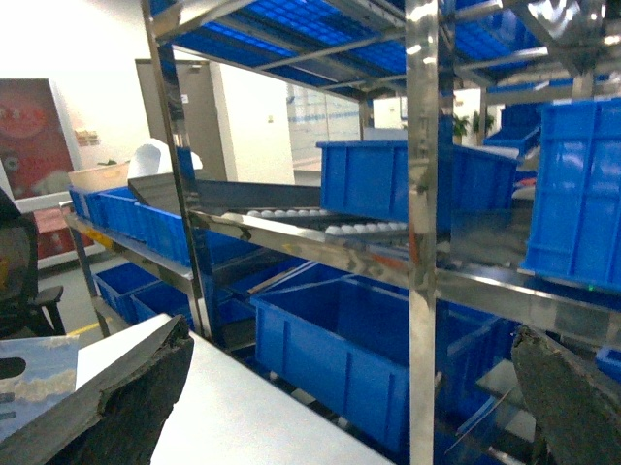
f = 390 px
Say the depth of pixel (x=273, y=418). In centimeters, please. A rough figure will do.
73 cm
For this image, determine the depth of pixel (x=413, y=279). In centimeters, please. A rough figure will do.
48 cm
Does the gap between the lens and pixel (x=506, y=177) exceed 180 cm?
no
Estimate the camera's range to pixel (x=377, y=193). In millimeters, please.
834 mm
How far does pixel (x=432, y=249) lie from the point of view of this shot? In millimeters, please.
452 mm
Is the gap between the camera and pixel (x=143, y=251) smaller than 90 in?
yes
